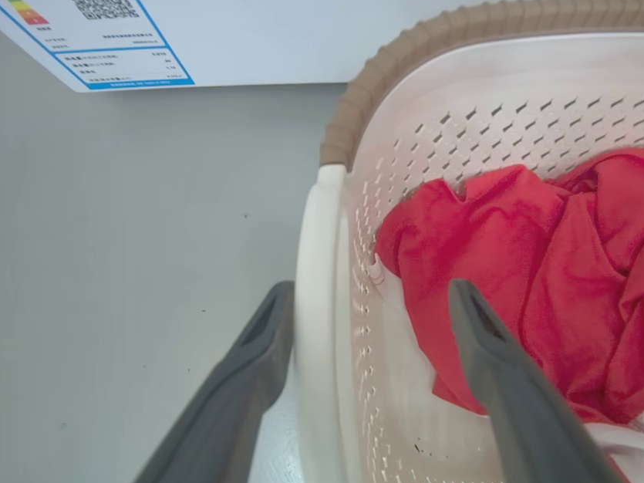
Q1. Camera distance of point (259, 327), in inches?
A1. 3

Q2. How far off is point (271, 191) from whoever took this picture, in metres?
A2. 0.27

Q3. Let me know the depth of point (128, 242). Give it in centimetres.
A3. 28

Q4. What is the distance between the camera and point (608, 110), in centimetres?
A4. 17

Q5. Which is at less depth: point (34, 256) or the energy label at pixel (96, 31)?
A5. energy label at pixel (96, 31)

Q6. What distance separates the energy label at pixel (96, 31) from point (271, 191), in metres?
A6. 0.13

